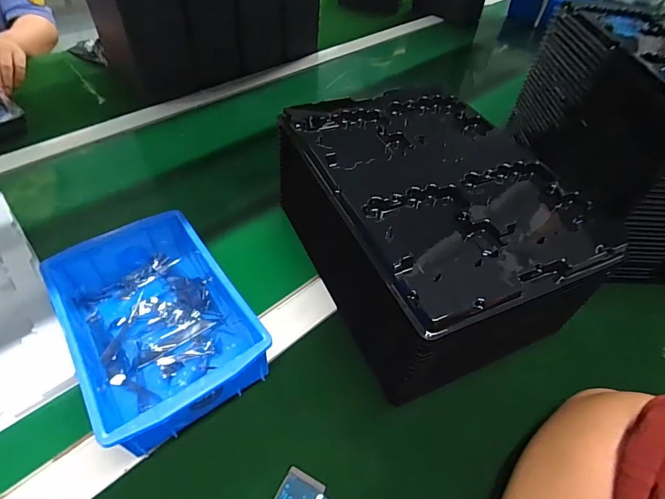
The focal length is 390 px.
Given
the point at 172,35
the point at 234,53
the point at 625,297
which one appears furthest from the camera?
the point at 234,53

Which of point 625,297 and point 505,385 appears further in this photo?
point 625,297

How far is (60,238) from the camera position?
459 millimetres

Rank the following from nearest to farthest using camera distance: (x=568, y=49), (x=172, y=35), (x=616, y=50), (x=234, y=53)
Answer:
(x=616, y=50) → (x=568, y=49) → (x=172, y=35) → (x=234, y=53)

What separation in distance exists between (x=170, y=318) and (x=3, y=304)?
16.7 centimetres

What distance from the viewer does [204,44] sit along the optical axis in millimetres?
682

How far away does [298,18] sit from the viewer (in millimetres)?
769

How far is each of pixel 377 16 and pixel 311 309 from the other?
0.935 m

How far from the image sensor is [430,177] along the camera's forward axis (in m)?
0.355

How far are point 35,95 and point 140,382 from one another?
1.953 feet

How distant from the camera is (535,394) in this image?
0.368 m

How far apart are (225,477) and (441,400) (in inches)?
7.60

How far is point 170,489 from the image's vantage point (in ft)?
0.962

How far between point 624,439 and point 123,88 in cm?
76.2

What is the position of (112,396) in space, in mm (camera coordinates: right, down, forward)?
(-185, 123, 331)

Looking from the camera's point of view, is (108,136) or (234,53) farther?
(234,53)

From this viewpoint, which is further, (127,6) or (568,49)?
(127,6)

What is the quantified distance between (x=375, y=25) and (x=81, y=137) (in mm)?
766

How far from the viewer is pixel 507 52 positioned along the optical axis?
1130mm

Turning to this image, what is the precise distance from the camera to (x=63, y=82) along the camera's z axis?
700mm

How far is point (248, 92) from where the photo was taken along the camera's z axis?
71.4cm

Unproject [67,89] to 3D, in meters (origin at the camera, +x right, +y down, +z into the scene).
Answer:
(-0.463, -0.280, 0.687)

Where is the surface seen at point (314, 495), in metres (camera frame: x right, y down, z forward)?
(-0.013, 0.184, 0.295)
